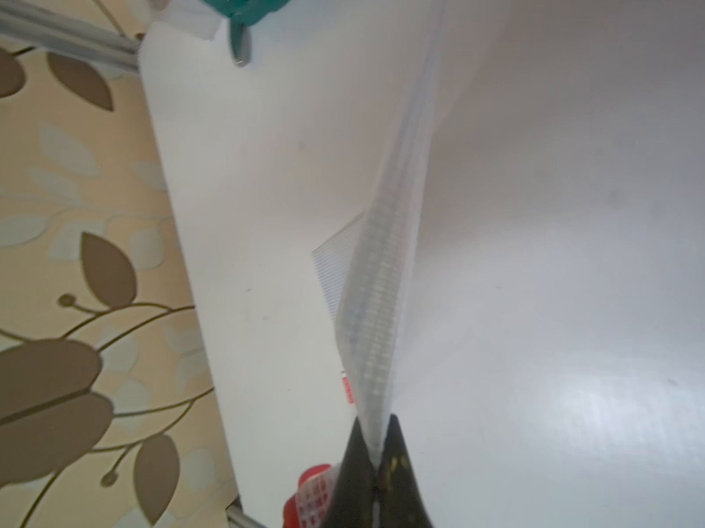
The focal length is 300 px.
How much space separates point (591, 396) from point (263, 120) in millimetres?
341

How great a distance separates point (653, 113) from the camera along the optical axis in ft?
0.406

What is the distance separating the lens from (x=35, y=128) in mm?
425

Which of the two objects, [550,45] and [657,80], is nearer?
[657,80]

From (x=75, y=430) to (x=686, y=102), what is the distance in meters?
0.621

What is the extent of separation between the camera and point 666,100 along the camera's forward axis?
121 mm

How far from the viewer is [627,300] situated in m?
0.140

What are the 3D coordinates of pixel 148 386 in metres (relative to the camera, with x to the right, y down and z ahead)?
(-0.296, 0.168, 0.458)

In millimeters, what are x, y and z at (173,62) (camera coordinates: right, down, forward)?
(-236, -252, 414)

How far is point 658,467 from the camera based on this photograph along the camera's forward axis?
0.463 ft

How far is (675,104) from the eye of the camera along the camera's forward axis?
0.391ft

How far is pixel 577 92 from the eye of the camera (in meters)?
0.140

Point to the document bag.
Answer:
(381, 293)

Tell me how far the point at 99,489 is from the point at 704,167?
633mm

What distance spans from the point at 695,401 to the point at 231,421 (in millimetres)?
507

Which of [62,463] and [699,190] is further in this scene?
[62,463]

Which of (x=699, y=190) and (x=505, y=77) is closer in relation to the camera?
(x=699, y=190)

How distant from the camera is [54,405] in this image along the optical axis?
0.389 meters
